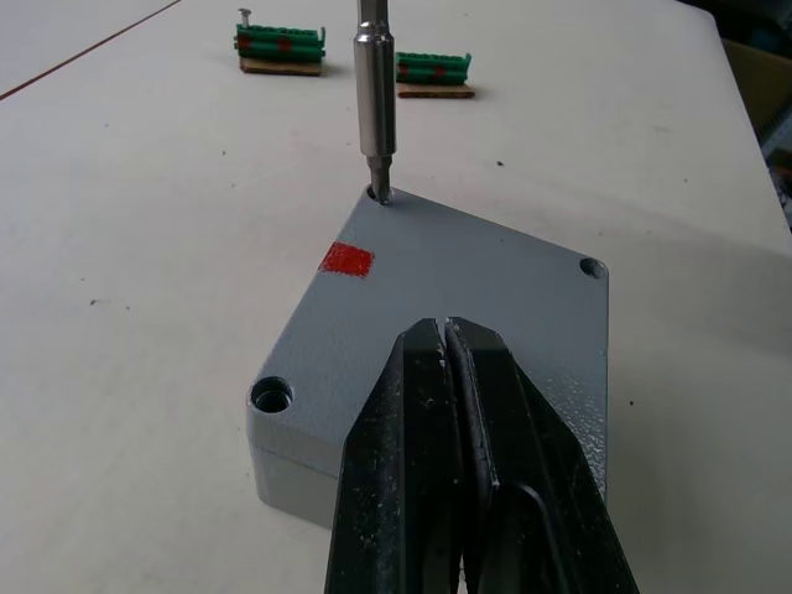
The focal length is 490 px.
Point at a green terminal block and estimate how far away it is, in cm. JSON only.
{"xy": [416, 68], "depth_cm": 27.2}
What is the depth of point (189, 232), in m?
0.18
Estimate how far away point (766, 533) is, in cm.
15.3
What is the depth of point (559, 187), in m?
0.25
